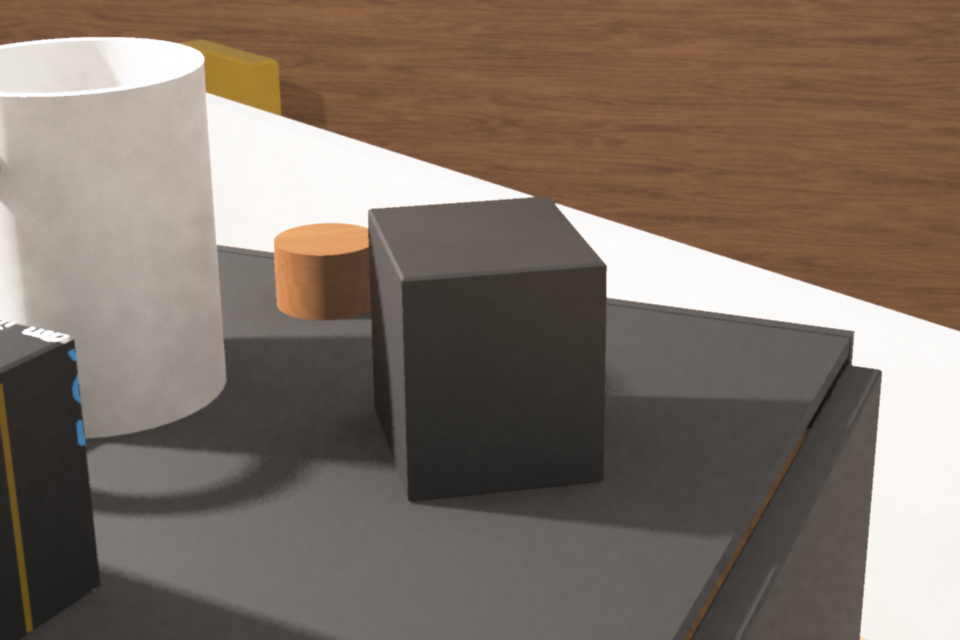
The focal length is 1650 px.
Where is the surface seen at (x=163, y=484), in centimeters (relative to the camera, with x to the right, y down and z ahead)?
(-8.6, 4.5, 45.1)

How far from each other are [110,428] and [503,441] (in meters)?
0.121

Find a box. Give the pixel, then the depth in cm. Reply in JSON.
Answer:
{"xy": [487, 346], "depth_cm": 42.8}

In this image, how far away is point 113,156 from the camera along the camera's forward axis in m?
0.453

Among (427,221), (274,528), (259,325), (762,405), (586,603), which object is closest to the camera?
(586,603)

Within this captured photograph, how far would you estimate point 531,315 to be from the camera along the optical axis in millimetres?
427

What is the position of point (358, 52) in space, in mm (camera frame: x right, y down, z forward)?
(-191, -421, 2600)

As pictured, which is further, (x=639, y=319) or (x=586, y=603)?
(x=639, y=319)

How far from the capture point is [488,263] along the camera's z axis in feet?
1.399

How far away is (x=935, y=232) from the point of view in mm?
2509

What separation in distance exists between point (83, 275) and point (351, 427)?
0.088m

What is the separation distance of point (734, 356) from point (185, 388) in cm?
17.4

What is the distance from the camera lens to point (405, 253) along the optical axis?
1.425ft

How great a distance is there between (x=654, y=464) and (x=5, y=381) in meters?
0.184

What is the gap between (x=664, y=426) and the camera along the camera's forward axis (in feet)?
1.583

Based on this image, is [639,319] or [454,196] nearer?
[639,319]

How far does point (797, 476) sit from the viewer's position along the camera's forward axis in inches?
18.46

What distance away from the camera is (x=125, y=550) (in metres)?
0.417
